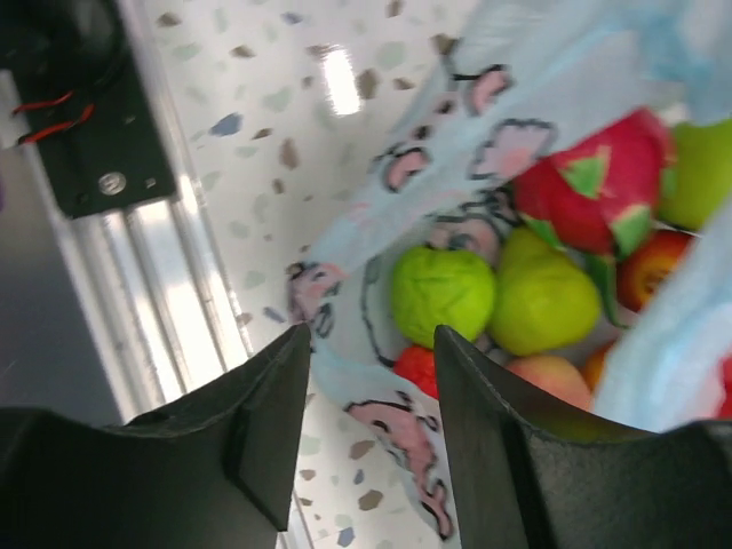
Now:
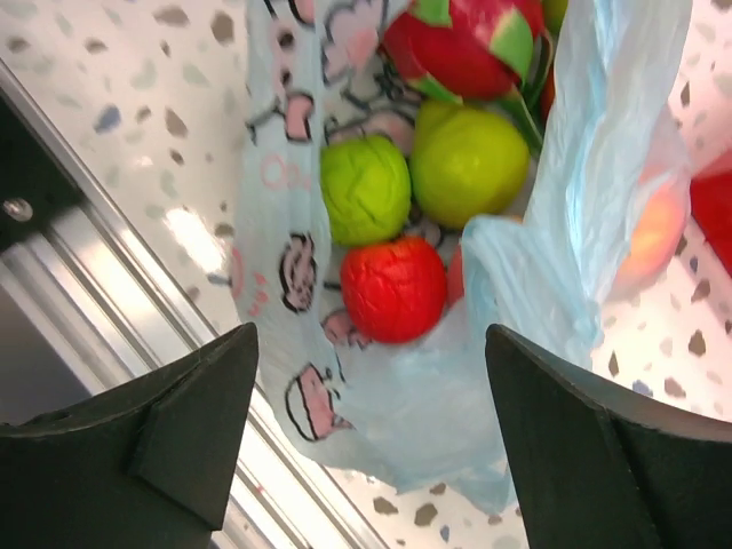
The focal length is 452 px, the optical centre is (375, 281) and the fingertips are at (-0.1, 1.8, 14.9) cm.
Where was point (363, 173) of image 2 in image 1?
[463, 295]
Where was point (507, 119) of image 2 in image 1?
[588, 272]
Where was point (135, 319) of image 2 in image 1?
[176, 319]
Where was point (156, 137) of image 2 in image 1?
[266, 160]
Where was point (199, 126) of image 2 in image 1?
[310, 165]
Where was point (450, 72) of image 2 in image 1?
[567, 228]
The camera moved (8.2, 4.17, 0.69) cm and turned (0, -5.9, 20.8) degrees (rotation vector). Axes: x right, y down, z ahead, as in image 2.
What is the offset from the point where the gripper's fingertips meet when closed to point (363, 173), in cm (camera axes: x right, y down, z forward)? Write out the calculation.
In image 1: (463, 295)
Lens distortion: small
Corrected for the turn = (463, 295) rotated by (0, 5.9, -20.8) degrees = (511, 254)
Parallax in x = 511 - 363 = 148 px
Pixels from centre = 511 - 375 = 136 px
Depth = (focal length × move right - pixels from centre × move ahead) / parallax = (452 × 8.2 - 136 × 0.69) / 148 = (3706.4 - 93.84) / 148 = 3612.56 / 148 = 24.4 cm
Right of the camera = (x - centre x) × depth / focal length = (363 - 375) × 24.4 / 452 = -0.6 cm
Down from the camera = (y - centre y) × depth / focal length = (173 - 281) × 24.4 / 452 = -5.8 cm
From the fingertips = (right, down, depth) - fingertips = (-0.6, -5.8, 24.4) - (-0.1, 1.8, 14.9) = (-0.5, -7.6, 9.5) cm
Would closing now pinch that exact spot? no
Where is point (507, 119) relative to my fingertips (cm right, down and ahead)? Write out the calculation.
In image 1: (588, 272)
Lens distortion: small
Corrected for the turn = (588, 272) rotated by (0, 5.9, -20.8) degrees = (629, 184)
Parallax in x = 629 - 507 = 122 px
Pixels from centre = 629 - 375 = 254 px
Depth = (focal length × move right - pixels from centre × move ahead) / parallax = (452 × 8.2 - 254 × 0.69) / 122 = (3706.4 - 175.26) / 122 = 3531.14 / 122 = 28.9 cm
Right of the camera = (x - centre x) × depth / focal length = (507 - 375) × 28.9 / 452 = 8.4 cm
Down from the camera = (y - centre y) × depth / focal length = (119 - 281) × 28.9 / 452 = -10.4 cm
From the fingertips = (right, down, depth) - fingertips = (8.4, -10.4, 28.9) - (-0.1, 1.8, 14.9) = (8.5, -12.2, 14.0) cm
Would closing now pinch that exact spot? no
